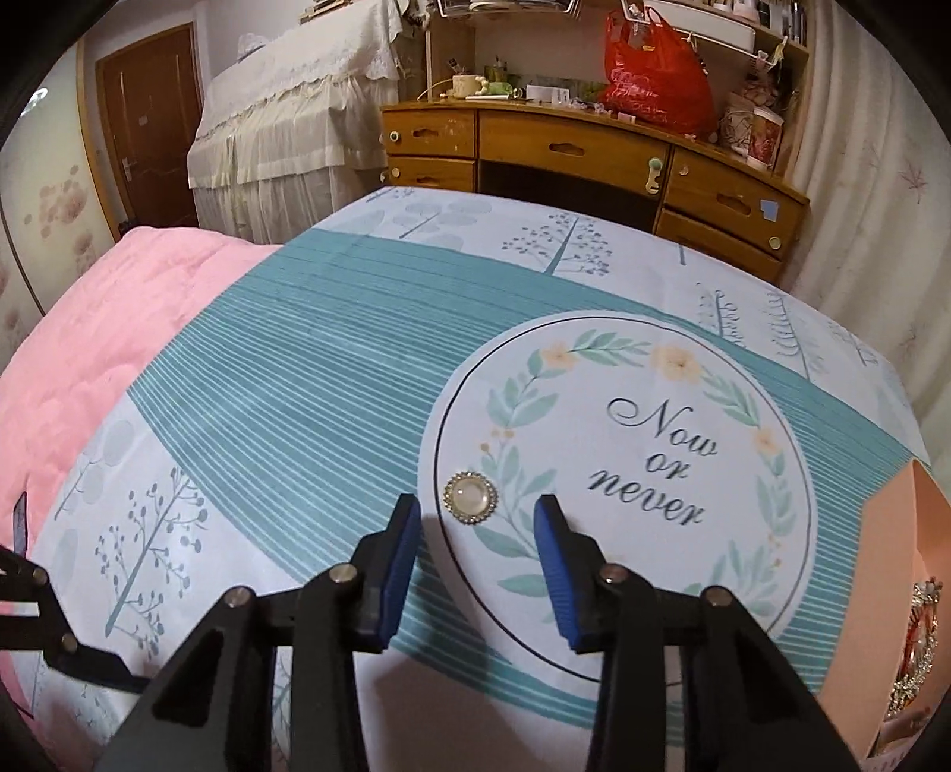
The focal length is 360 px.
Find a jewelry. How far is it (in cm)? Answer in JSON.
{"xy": [470, 497], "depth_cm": 13.8}
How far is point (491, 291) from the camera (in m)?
0.222
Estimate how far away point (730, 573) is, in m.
0.111
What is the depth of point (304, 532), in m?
0.127
